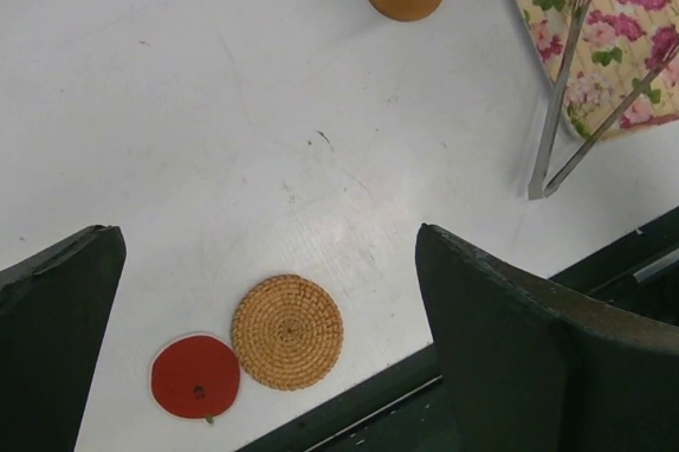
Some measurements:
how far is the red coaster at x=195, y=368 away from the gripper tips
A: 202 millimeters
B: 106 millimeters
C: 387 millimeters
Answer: C
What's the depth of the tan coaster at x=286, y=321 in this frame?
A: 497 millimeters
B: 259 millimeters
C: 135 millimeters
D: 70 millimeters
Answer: A
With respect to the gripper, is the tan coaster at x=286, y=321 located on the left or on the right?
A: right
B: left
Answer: A
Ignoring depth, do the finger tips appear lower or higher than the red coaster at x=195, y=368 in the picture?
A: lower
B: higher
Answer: B
